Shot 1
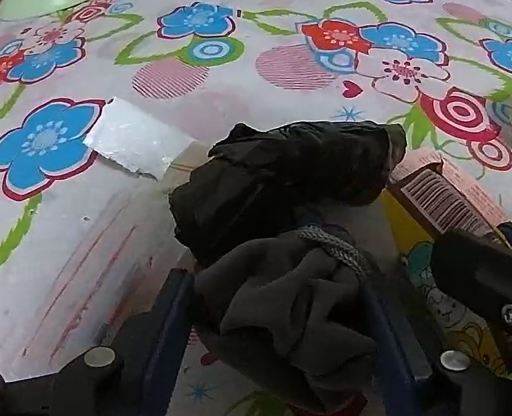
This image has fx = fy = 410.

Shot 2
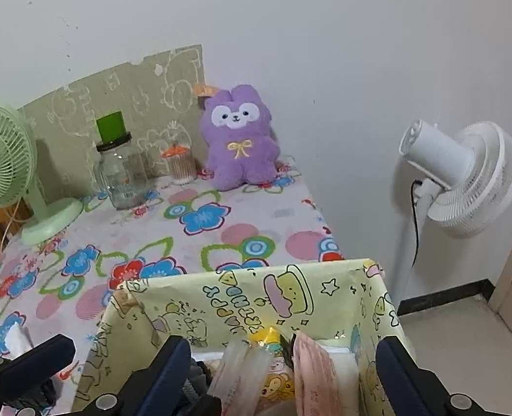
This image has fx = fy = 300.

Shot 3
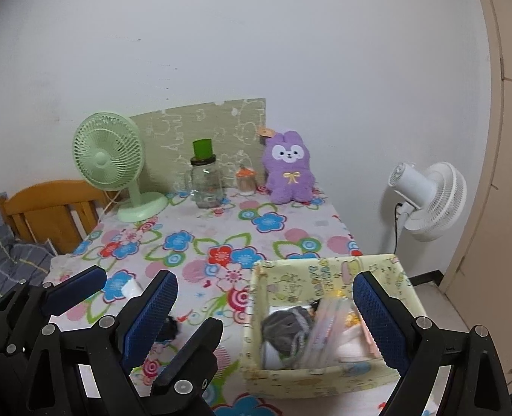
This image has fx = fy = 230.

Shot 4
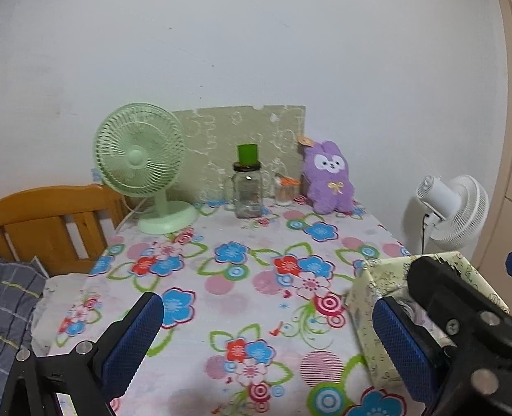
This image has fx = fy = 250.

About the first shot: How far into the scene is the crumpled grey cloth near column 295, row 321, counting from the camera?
104 mm
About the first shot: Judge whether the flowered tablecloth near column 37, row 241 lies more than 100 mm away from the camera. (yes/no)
yes
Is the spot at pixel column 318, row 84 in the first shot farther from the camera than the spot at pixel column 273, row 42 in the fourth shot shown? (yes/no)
no
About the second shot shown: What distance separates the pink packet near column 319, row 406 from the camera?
143 mm
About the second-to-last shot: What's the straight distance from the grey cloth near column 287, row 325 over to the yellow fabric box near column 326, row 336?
48 mm
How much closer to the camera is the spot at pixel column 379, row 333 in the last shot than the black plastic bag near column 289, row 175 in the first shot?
40 mm
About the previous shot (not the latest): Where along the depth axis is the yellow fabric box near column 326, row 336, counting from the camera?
221 mm
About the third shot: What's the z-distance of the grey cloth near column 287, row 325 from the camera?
240 mm
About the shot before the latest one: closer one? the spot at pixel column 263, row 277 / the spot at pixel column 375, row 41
the spot at pixel column 263, row 277
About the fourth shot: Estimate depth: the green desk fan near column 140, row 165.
483 mm
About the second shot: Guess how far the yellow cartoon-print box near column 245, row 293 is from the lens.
209 mm
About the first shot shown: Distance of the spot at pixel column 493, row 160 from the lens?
199 mm
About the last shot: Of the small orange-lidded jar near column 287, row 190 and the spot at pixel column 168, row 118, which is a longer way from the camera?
the small orange-lidded jar near column 287, row 190
